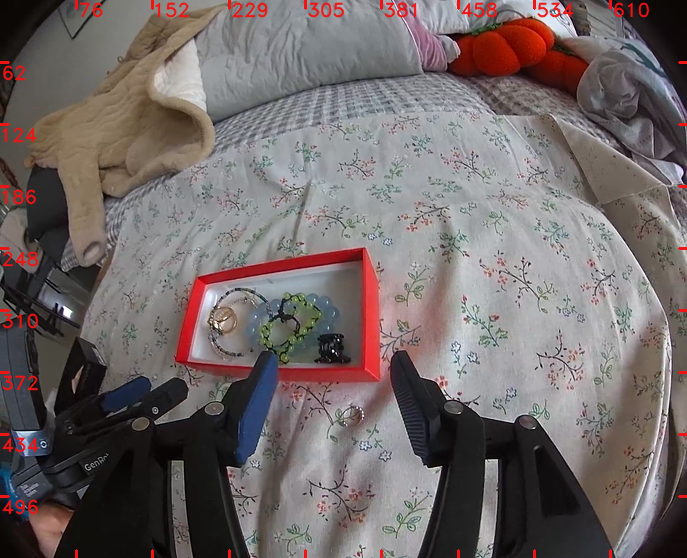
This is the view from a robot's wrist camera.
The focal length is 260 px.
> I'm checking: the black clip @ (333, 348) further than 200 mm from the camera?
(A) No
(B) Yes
A
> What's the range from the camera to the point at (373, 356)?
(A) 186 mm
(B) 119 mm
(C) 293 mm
A
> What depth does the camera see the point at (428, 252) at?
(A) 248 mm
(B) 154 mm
A
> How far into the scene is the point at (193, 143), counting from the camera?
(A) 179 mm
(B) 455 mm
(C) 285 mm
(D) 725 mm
B
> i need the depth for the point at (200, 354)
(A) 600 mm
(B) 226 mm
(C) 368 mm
B
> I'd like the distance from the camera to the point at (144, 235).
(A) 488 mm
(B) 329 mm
A
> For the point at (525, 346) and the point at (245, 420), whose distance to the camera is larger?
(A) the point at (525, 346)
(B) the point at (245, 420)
A
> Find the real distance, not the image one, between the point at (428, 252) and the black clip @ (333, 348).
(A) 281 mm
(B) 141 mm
B
